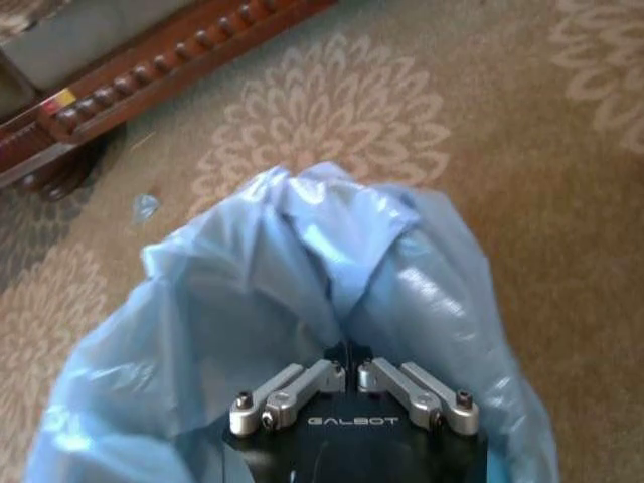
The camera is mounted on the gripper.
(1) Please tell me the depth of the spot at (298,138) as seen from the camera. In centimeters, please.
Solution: Close to 56.7 centimeters.
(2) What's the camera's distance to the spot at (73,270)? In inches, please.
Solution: The camera is 24.6 inches from the spot at (73,270).
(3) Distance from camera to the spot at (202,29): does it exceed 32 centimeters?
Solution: Yes.
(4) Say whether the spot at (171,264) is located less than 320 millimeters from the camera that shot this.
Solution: Yes.
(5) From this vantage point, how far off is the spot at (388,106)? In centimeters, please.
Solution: Depth: 53.4 centimeters.
